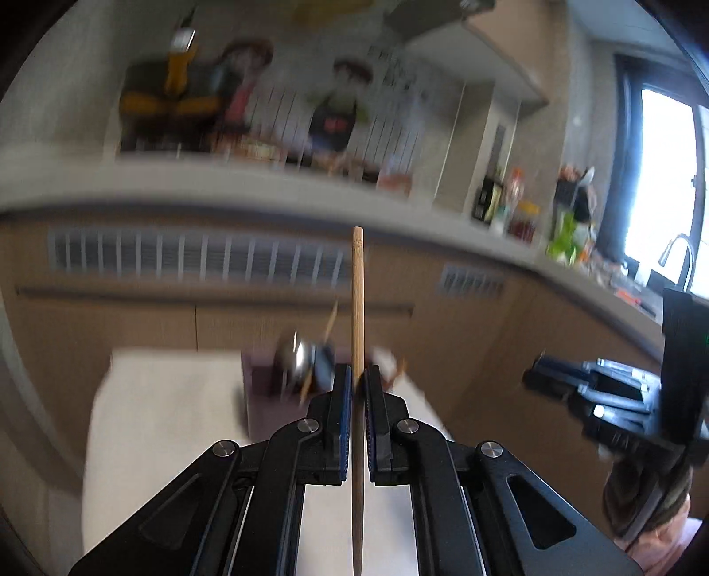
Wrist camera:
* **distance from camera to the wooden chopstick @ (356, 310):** 129 mm
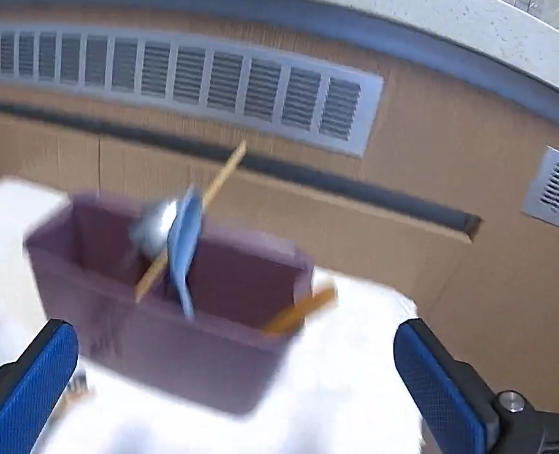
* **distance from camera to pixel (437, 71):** 303 mm
